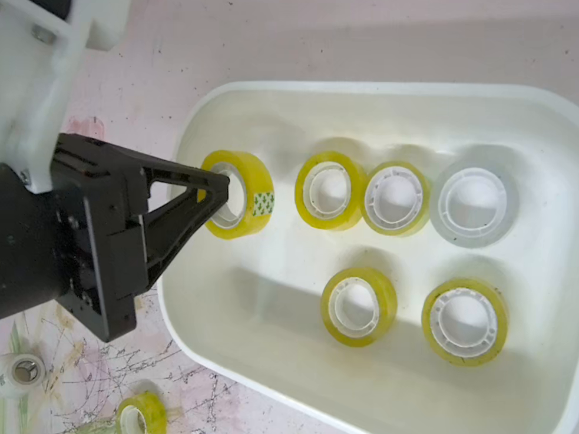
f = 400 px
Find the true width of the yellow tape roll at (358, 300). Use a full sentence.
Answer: The true width of the yellow tape roll at (358, 300) is 4.9 cm.
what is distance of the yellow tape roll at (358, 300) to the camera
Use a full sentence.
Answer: The yellow tape roll at (358, 300) sits 26.9 cm from the camera.
